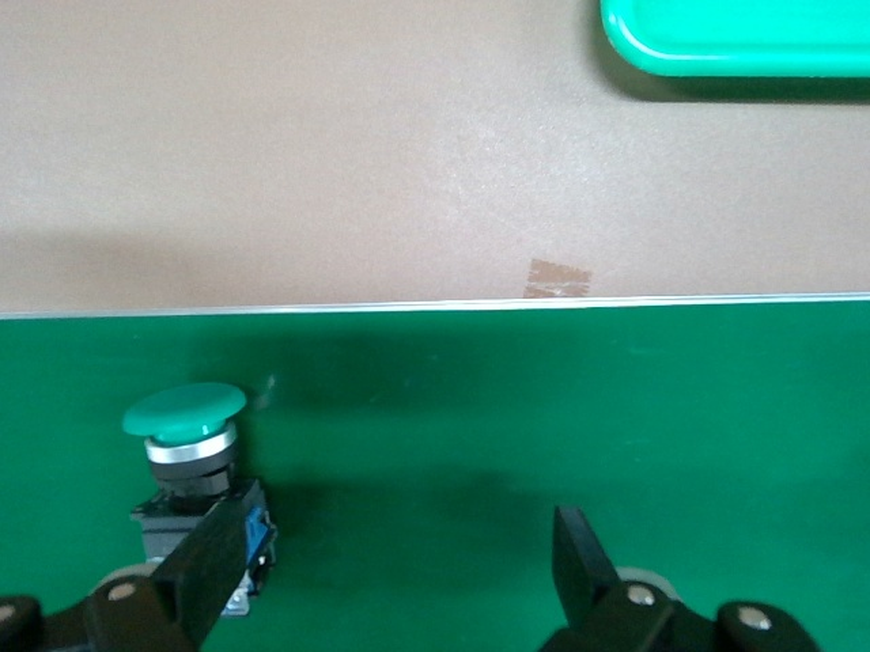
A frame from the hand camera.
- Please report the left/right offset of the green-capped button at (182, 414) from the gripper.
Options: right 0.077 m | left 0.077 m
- left 0.077 m
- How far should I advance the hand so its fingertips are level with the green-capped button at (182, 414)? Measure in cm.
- 1.9 cm
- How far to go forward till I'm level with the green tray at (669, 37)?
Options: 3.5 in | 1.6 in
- 3.5 in
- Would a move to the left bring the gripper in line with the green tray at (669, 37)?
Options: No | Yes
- No
